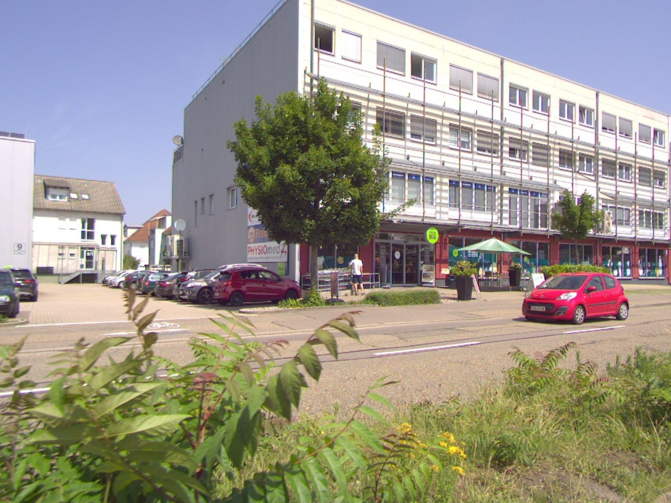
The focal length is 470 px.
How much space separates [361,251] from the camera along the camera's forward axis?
24.3 meters

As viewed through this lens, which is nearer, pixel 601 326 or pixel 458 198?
pixel 601 326

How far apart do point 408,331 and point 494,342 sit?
224cm

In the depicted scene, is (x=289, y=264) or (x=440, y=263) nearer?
(x=289, y=264)

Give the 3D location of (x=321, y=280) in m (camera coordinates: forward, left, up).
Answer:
(22.13, 0.69, -1.33)

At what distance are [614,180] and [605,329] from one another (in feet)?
103

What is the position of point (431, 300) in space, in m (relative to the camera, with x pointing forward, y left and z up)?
(18.45, -3.71, -1.84)

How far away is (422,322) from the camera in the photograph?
1302 centimetres

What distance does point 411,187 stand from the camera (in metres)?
26.8

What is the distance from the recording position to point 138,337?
9743 millimetres

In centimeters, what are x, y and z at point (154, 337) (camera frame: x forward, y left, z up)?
(981, 391, -178)

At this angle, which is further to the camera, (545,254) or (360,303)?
(545,254)

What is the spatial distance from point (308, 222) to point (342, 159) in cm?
236

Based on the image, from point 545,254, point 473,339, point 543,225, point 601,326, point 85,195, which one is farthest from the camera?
point 85,195

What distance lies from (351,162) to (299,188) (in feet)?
6.37

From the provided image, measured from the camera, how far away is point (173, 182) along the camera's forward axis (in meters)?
41.3

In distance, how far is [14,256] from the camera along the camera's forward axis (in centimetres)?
2697

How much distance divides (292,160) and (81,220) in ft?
161

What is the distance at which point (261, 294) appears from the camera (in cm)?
1871

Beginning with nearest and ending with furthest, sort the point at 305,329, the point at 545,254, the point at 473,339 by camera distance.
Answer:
the point at 473,339
the point at 305,329
the point at 545,254

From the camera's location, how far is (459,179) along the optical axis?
93.8 ft

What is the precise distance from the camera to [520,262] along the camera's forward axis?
1248 inches

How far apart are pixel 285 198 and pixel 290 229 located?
968 mm
